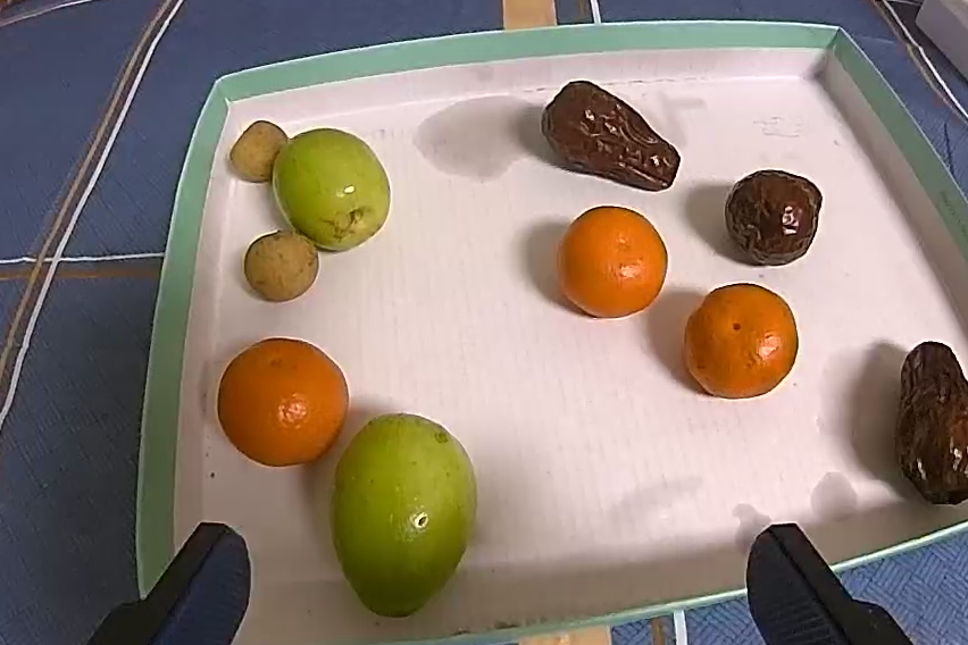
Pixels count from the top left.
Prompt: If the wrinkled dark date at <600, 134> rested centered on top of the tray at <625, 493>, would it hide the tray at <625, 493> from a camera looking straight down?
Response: No

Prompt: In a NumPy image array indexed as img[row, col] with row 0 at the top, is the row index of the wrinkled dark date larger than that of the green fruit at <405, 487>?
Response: No

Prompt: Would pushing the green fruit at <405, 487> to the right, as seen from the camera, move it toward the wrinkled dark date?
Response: Yes

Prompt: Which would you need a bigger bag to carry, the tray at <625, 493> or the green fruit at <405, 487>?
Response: The tray

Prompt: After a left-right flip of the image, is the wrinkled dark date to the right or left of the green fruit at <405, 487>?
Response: Left

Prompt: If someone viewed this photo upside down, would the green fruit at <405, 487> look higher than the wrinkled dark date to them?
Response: Yes

